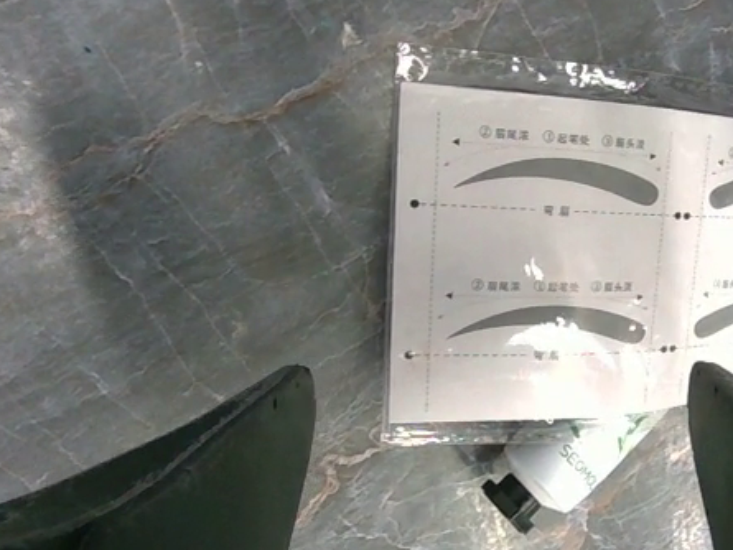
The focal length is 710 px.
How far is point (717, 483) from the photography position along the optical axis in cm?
11.8

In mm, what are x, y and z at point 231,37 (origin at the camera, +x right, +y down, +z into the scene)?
(-26, -48, 153)

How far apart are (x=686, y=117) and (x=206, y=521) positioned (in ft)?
0.503

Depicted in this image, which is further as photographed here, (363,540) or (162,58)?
(363,540)

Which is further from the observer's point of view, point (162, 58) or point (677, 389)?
point (677, 389)

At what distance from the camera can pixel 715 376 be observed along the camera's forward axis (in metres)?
0.122

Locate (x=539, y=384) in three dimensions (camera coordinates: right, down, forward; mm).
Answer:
(47, 30, 188)

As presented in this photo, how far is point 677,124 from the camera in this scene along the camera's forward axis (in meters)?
0.180

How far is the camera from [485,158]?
171 millimetres

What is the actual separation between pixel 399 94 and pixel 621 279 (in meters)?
0.078

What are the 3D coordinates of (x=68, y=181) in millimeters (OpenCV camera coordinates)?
(-58, -18, 155)

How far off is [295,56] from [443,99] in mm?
34

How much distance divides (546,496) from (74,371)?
0.115 meters

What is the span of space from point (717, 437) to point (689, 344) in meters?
0.081

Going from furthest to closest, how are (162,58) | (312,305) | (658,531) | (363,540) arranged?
(658,531), (363,540), (312,305), (162,58)

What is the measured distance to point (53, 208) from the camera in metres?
0.156

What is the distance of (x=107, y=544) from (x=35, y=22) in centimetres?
10.7

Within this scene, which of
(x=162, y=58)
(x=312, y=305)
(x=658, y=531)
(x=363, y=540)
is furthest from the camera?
(x=658, y=531)

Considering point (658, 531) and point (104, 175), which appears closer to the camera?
point (104, 175)

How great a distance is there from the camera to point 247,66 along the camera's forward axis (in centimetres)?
15.5

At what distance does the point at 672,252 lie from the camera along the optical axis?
0.616 feet

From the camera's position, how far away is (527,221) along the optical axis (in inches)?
7.02

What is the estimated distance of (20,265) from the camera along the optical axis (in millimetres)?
158
